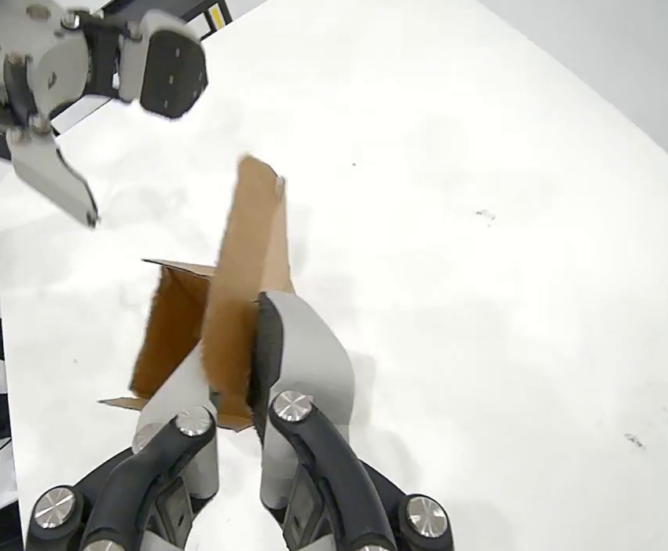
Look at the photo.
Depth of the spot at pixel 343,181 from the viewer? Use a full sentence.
The depth of the spot at pixel 343,181 is 34.9 cm.

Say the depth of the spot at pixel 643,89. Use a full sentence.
The spot at pixel 643,89 appears at a camera distance of 116.2 cm.

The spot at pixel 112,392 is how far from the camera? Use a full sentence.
The image puts the spot at pixel 112,392 at a depth of 29.7 cm.

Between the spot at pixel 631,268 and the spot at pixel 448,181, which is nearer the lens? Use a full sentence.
Of the spot at pixel 448,181 and the spot at pixel 631,268, the shallower in depth is the spot at pixel 631,268.

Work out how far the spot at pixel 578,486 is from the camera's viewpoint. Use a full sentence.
The spot at pixel 578,486 is at a depth of 23.3 cm.

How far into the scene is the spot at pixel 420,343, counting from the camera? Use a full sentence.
The spot at pixel 420,343 is at a depth of 28.1 cm.

